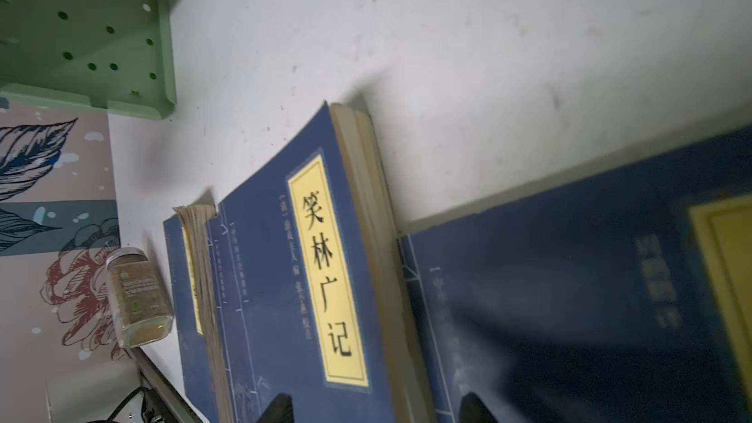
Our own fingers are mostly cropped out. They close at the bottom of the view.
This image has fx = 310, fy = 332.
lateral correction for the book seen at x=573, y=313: right
